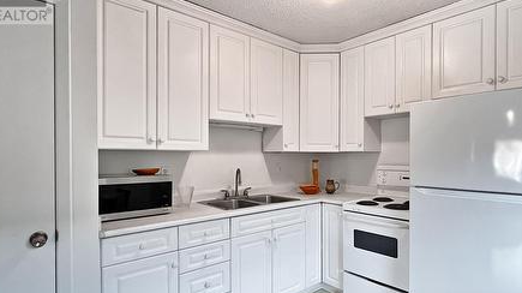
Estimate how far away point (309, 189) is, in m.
3.141
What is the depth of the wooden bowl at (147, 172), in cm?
208.6
